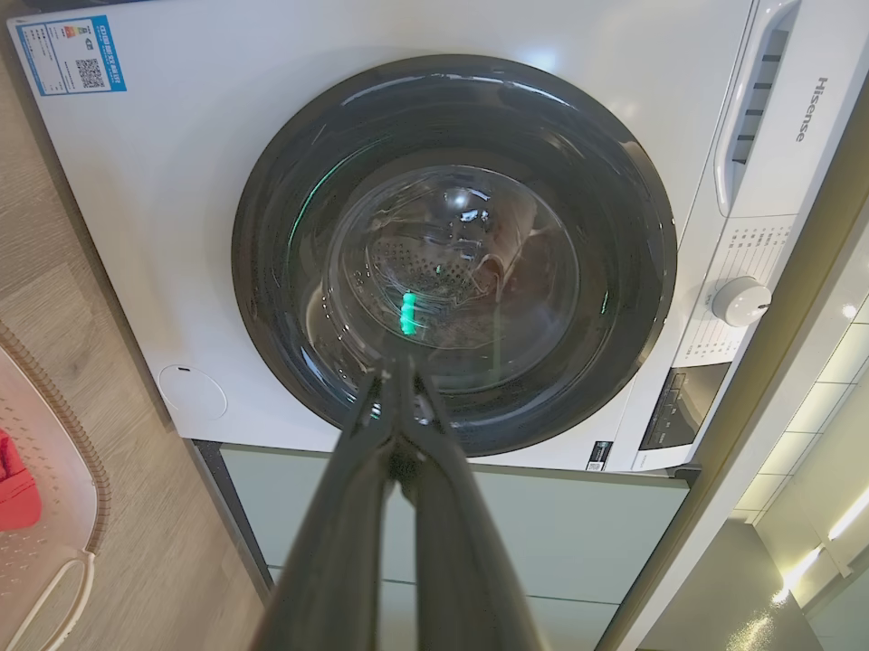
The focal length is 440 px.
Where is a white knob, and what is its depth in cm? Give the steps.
Position in the image: (739, 302)
Endpoints: (725, 321), (755, 279)
Span in pixels = √((755 − 725)² + (321 − 279)²) = 52 px
Physical span ≈ 5.2 cm
Distance from the camera = focal length × physical span ÷ span in pixels = 440 × 5.2 ÷ 52 = 44.0 cm
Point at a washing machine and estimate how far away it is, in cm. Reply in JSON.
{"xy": [194, 181], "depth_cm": 49.0}
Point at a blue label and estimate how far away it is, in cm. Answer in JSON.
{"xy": [72, 53], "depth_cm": 43.6}
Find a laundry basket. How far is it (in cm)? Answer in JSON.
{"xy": [69, 452], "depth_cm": 41.1}
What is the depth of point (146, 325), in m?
0.62
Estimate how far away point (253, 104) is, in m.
0.43
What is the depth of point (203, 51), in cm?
41.7
